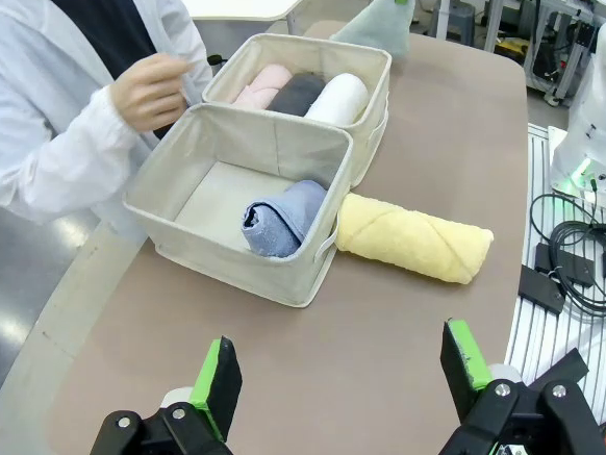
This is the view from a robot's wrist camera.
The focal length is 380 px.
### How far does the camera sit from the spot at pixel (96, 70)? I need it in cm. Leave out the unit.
47.7

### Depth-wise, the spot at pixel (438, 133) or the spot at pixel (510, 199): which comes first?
spot at pixel (510, 199)

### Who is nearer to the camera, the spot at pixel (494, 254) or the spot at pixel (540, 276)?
spot at pixel (494, 254)

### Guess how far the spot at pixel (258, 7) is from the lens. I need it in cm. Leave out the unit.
107.3

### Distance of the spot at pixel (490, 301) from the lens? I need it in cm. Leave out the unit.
50.1

